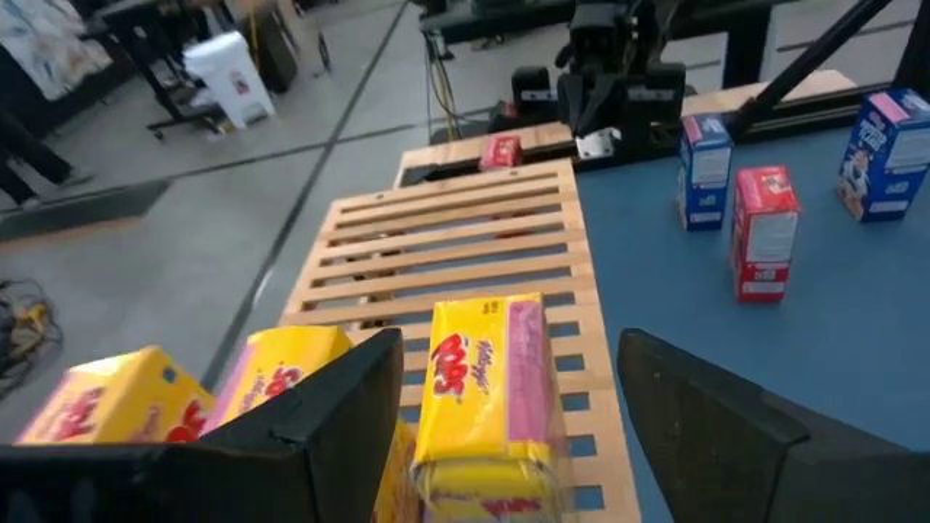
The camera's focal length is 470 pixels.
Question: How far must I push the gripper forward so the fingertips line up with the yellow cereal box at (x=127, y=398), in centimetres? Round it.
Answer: Approx. 6 centimetres.

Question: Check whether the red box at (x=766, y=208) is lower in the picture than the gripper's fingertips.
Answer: No.

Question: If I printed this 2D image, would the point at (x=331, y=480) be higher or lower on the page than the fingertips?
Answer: Lower.

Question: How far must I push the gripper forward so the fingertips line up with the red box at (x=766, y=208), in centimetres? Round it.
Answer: Approx. 31 centimetres.

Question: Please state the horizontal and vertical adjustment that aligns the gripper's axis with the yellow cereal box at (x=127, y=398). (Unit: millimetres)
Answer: Left 149 millimetres, down 60 millimetres.

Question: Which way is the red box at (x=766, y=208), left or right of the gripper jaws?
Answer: Right.

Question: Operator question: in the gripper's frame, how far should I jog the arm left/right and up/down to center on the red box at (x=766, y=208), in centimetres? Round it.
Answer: Right 25 centimetres, down 4 centimetres.

